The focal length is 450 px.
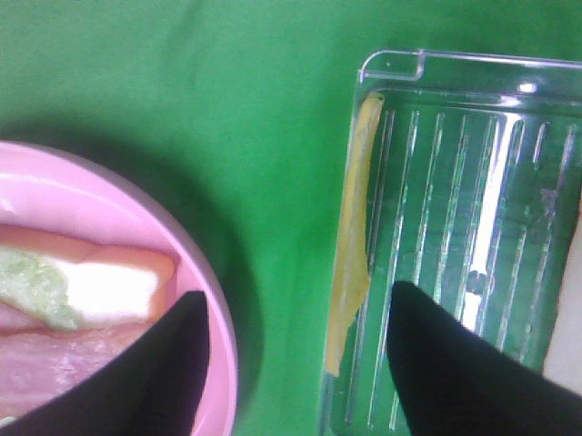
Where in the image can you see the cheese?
(350, 246)

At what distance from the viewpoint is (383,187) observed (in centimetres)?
21.4

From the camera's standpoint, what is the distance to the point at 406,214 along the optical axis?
21.6 centimetres

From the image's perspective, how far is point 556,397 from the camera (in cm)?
6.9

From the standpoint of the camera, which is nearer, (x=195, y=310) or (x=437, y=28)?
(x=195, y=310)

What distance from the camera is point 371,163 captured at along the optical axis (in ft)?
0.695

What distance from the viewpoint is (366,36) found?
20.2 cm

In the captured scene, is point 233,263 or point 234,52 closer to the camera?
point 234,52

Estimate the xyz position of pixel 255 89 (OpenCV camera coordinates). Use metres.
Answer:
(-0.017, -0.053, 0.212)

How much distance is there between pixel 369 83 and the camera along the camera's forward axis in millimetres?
165

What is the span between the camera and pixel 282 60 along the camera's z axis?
8.18 inches

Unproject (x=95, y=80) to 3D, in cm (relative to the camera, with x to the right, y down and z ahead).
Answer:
(-9.3, -5.8, 21.9)

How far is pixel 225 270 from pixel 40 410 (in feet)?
0.537

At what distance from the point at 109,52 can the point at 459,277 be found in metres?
0.198

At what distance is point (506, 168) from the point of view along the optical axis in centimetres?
20.6

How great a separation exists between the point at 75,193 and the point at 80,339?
0.230 ft

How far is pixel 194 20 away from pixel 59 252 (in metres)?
0.123

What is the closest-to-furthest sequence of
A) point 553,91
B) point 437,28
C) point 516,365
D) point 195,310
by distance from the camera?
point 516,365 < point 195,310 < point 553,91 < point 437,28
